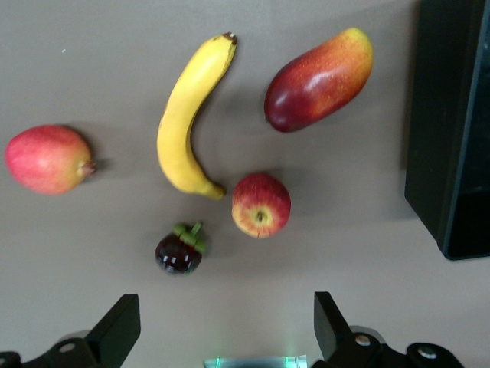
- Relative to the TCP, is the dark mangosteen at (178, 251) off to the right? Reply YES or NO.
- NO
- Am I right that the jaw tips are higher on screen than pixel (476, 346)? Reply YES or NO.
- YES
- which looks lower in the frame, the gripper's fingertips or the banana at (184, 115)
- The gripper's fingertips
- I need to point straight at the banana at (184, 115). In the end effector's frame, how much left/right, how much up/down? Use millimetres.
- Left: 55mm; up: 124mm
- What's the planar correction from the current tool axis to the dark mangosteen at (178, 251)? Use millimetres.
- Left: 79mm; down: 39mm
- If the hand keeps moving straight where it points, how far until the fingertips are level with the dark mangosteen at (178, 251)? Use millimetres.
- 216mm
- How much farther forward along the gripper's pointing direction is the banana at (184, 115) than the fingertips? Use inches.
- 6in
